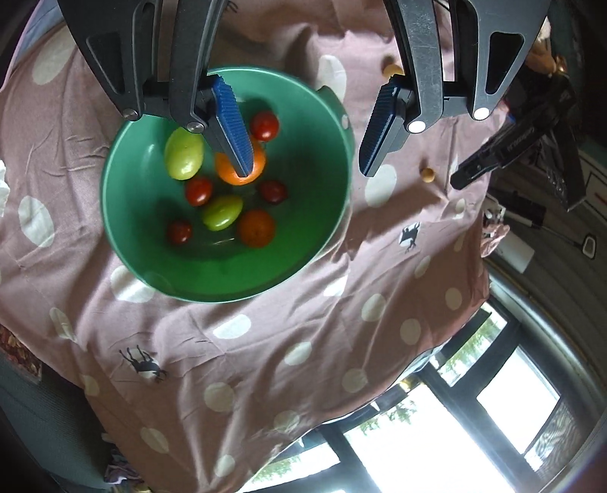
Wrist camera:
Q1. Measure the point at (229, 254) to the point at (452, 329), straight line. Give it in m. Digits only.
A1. 0.665

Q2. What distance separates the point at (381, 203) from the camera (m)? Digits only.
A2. 0.367

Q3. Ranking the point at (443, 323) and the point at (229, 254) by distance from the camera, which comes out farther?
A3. point at (443, 323)

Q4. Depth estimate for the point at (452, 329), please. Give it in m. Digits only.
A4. 0.558

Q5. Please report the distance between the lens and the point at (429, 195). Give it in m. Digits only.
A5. 0.391

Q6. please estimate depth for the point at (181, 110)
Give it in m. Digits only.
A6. 0.064

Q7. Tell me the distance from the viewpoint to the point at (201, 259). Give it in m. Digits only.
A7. 0.237

